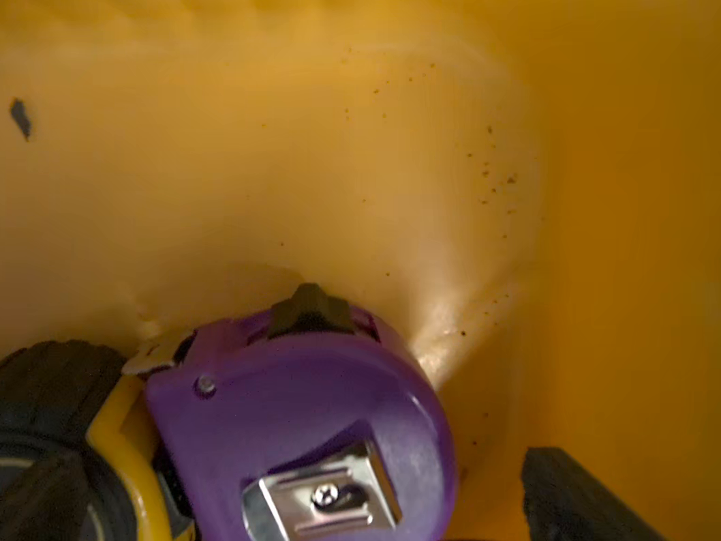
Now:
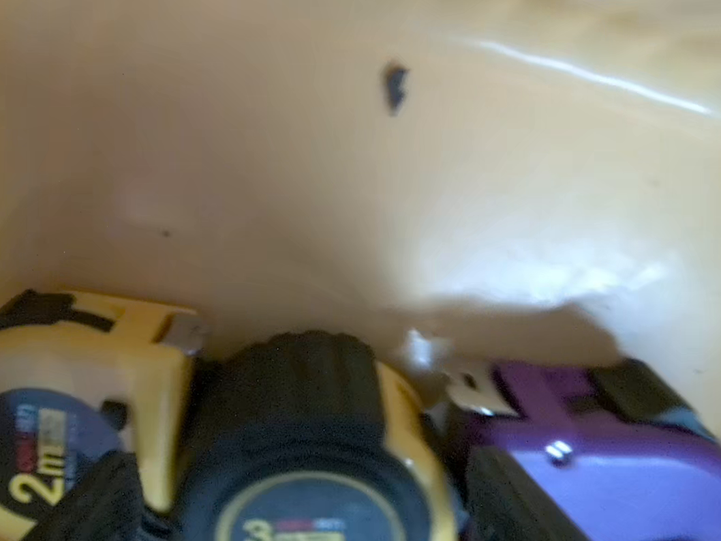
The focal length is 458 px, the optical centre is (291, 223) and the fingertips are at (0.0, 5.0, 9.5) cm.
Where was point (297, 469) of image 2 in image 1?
out of view
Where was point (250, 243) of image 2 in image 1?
out of view
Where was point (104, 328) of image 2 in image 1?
out of view
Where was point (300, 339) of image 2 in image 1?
[16, 354]
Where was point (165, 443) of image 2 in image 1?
out of view
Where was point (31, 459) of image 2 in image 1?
out of view
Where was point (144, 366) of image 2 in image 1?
out of view
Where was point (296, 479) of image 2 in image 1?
out of view
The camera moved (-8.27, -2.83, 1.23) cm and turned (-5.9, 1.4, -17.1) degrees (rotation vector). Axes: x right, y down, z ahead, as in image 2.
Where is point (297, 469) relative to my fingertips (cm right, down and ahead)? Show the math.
Match in image 1: out of view, so can't triangulate
Depth ≈ 8.8 cm
Right of the camera ≈ 0.1 cm
Down from the camera ≈ 4.4 cm
Offset = (right, down, depth) − fingertips = (0.1, 4.4, 8.8) − (0.0, 5.0, 9.5) = (0.1, -0.6, -0.7) cm
If I closed now, would that point be between the fingertips? yes
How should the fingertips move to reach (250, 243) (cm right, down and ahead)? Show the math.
Match in image 1: out of view, so can't triangulate
Depth ≈ 11.1 cm
Right of the camera = (x − centre x) × depth ÷ focal length = (250 − 291) × 11.1 ÷ 458 = -1.0 cm
Down from the camera = (y − centre y) × depth ÷ focal length = (243 − 223) × 11.1 ÷ 458 = 0.5 cm
Offset = (right, down, depth) − fingertips = (-1.0, 0.5, 11.1) − (0.0, 5.0, 9.5) = (-1.0, -4.5, 1.6) cm
If I closed now, would that point be between the fingertips? no
